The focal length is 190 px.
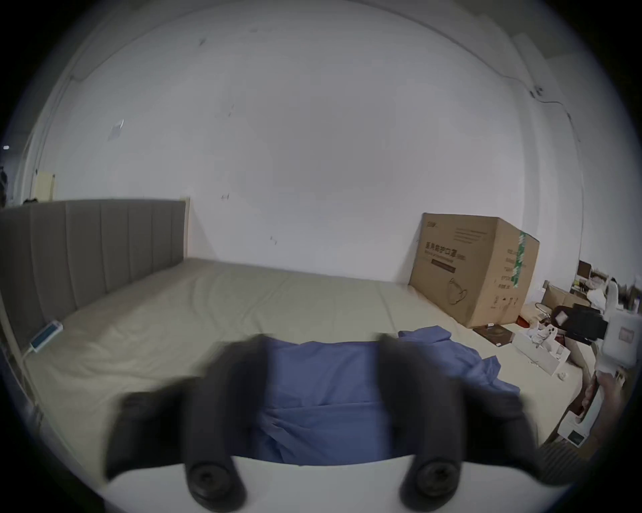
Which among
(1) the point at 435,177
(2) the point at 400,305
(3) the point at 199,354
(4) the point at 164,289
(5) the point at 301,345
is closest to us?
(3) the point at 199,354

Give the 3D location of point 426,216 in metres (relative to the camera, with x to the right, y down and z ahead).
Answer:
(0.694, -0.269, 1.113)

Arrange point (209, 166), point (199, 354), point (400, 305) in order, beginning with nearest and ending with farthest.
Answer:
point (199, 354) < point (400, 305) < point (209, 166)

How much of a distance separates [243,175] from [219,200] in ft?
0.701

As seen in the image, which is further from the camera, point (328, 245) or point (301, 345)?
point (328, 245)

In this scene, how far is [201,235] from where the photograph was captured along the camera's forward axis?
41.20 inches

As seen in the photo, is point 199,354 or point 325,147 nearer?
point 199,354

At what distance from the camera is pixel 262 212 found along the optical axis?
1.057m

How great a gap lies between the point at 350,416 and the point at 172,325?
50.2 cm

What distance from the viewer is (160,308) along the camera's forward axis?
457 millimetres

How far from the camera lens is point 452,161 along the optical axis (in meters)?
1.072

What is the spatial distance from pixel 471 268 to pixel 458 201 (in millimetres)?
738

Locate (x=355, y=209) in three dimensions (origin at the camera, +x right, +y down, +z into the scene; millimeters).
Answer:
(208, -285, 1103)

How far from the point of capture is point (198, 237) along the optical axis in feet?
3.434

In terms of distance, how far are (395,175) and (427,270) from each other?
62.1cm

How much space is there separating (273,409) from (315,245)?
3.069ft

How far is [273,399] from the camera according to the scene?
0.279 metres

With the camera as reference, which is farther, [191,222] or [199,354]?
[191,222]

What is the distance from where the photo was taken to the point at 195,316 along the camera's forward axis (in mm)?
481

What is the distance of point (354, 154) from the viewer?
1028mm

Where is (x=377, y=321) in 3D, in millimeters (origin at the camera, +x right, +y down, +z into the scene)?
(204, 236, 651)

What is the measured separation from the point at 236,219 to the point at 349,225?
0.680m

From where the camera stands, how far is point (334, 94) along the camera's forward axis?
3.033 feet
